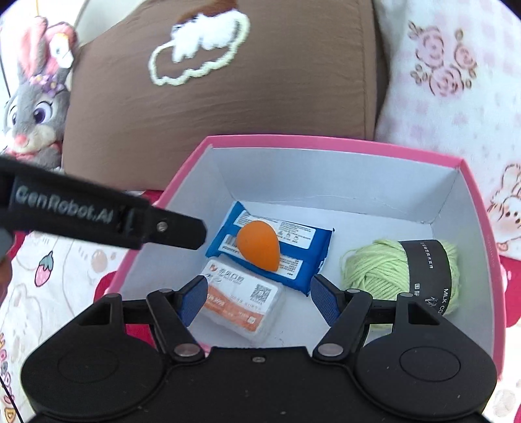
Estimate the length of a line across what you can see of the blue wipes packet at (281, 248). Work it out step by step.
Real size ≈ 12.3 cm
Endpoints: (222, 225), (323, 264)
Apparent size = sqrt((323 - 222)^2 + (264 - 225)^2) = 108 px
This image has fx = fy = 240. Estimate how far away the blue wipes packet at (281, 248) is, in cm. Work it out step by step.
Distance = focal length * real size / apparent size = 240 * 12.3 / 108 = 27.3 cm
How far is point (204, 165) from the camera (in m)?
0.267
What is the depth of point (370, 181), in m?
0.242
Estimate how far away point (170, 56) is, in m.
0.234
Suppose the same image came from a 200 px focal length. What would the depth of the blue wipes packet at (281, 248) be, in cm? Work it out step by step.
Distance = focal length * real size / apparent size = 200 * 12.3 / 108 = 22.8 cm
